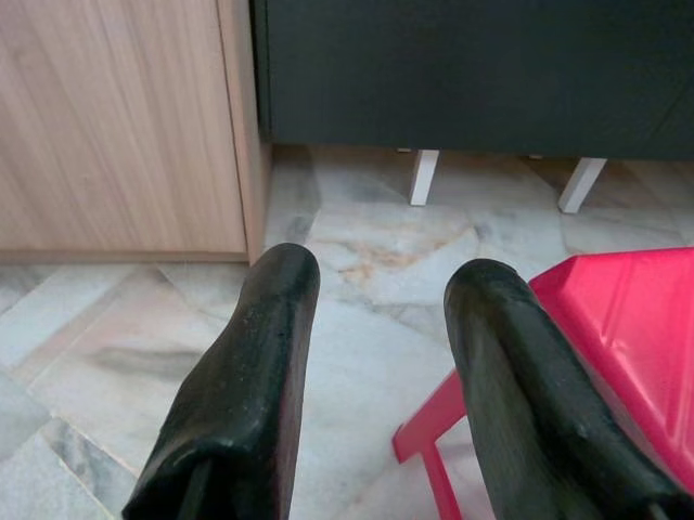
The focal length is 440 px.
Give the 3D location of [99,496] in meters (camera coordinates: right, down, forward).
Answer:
(-0.336, 0.324, 0.590)

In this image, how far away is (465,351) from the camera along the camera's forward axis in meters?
0.091

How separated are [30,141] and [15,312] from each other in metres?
0.337

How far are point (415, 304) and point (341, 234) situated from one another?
9.64 inches

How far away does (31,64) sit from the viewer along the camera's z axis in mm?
542

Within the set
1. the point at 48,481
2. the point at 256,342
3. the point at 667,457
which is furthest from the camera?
the point at 48,481

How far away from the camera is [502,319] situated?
2.97 inches

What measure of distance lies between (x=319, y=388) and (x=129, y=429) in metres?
0.294

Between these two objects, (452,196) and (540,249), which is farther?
(452,196)

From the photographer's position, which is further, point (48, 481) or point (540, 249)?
point (540, 249)

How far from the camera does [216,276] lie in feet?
2.864

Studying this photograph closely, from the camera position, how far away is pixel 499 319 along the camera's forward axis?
76mm

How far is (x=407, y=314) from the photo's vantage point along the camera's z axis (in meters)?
0.865

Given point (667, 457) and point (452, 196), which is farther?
point (452, 196)

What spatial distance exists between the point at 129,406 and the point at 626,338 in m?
0.677

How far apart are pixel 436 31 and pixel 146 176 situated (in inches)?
20.30

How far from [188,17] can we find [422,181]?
652mm

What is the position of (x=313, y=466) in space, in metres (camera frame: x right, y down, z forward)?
(-0.050, 0.309, 0.648)

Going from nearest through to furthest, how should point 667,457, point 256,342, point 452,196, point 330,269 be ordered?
point 256,342 → point 667,457 → point 330,269 → point 452,196

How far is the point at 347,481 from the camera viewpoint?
63.7 centimetres

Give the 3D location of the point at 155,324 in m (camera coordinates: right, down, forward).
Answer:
(-0.344, 0.119, 0.784)

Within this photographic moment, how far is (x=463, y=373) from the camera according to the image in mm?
95

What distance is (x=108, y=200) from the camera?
2.298 ft
